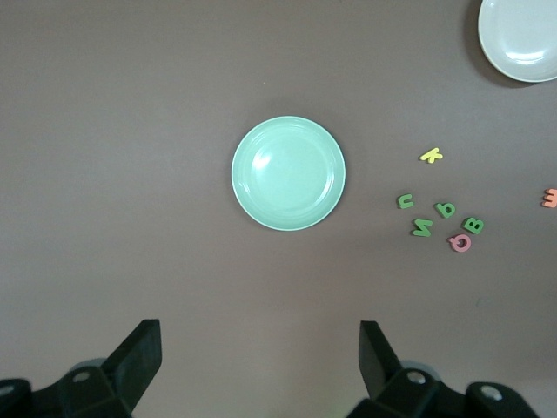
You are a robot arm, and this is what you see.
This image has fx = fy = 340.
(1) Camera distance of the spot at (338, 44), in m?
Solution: ~0.586 m.
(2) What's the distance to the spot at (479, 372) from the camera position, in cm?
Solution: ~65.9 cm.
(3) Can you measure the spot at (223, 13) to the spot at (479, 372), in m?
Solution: ~0.828 m.
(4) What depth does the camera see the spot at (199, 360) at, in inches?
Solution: ~26.5 in.
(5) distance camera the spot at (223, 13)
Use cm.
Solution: ~58.5 cm.
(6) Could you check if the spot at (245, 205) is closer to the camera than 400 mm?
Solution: No.
